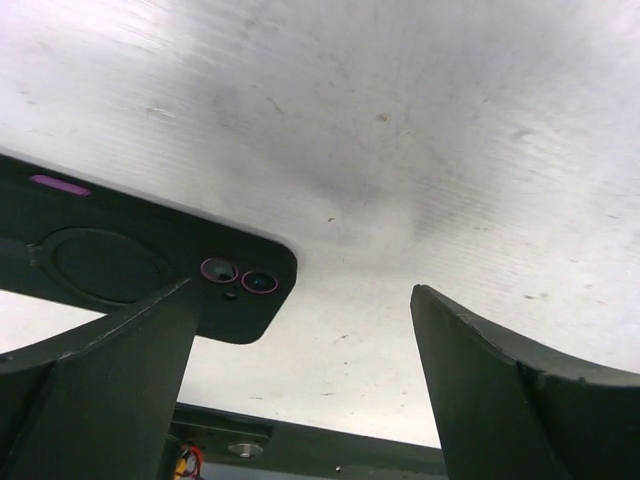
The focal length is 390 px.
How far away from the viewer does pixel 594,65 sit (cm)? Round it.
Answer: About 11 cm
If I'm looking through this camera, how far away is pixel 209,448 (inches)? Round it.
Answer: About 14 in
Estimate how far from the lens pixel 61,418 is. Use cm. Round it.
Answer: About 7 cm
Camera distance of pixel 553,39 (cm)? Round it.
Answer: About 11 cm
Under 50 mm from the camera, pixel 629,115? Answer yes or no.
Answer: No
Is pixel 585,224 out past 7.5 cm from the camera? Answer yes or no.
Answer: Yes
